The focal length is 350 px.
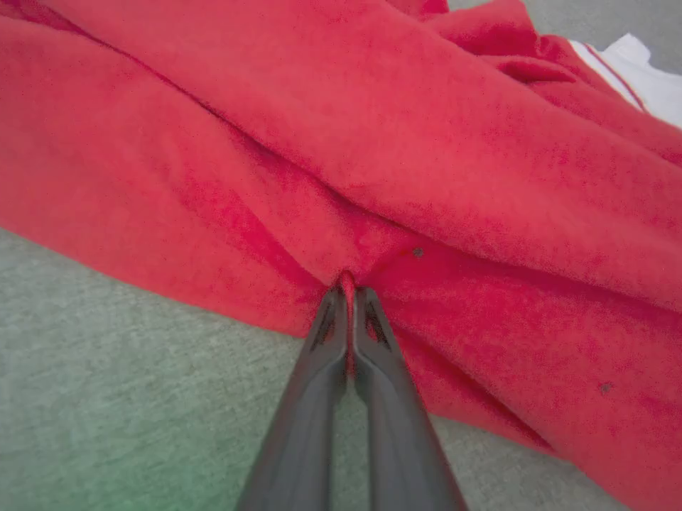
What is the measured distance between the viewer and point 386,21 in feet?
0.406

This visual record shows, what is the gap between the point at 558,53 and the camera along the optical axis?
0.493ft

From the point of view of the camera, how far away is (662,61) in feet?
0.628

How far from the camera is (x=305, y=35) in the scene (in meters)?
0.128

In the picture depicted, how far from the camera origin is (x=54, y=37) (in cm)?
11.7

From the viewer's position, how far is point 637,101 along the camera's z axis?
0.521 ft

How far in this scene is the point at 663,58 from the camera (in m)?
0.193

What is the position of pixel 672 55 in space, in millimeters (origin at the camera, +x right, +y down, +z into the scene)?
(210, -127, 197)

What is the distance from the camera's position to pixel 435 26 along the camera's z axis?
0.464 feet

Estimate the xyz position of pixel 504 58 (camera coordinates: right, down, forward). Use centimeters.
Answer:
(6.8, -8.2, 13.8)

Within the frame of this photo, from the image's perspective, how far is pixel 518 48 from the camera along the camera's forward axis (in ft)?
0.481

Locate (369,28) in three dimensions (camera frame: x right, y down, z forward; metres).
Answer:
(0.010, -0.084, 0.126)
